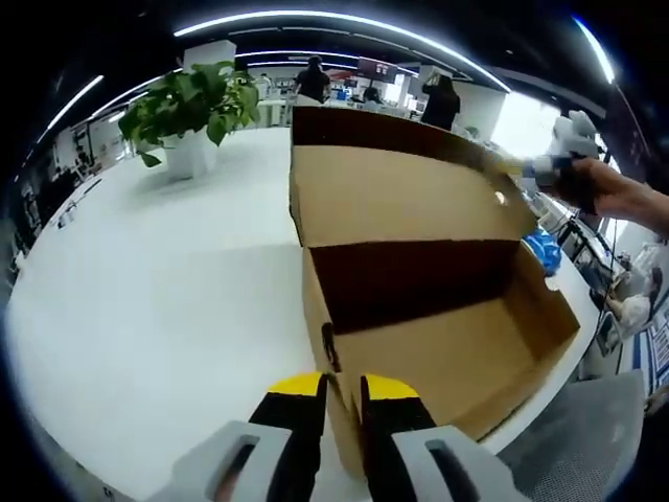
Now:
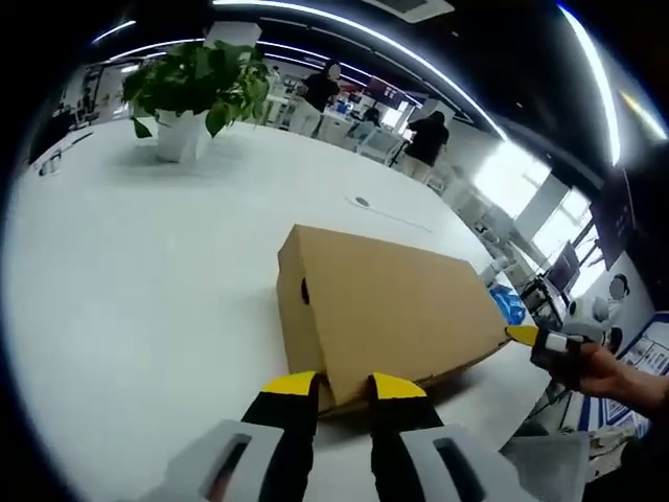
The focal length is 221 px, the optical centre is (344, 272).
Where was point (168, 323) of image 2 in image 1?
[203, 306]
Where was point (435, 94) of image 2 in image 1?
[427, 60]
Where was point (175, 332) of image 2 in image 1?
[210, 312]
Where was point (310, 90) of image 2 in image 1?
[303, 86]
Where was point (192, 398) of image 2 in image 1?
[228, 368]
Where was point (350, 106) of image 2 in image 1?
[349, 91]
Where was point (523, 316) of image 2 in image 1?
[559, 256]
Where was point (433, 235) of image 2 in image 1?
hidden
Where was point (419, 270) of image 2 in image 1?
[429, 208]
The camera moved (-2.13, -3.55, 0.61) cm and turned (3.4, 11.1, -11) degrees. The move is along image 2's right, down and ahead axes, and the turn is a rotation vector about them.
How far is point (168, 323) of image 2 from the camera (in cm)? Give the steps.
Match in image 1: (203, 306)
Lens distortion: too large to triangulate
Depth by eye ≈ 16.1 cm
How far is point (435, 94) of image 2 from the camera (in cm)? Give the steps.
Match in image 1: (427, 60)
Lens distortion: too large to triangulate
Depth by eye ≈ 359.4 cm
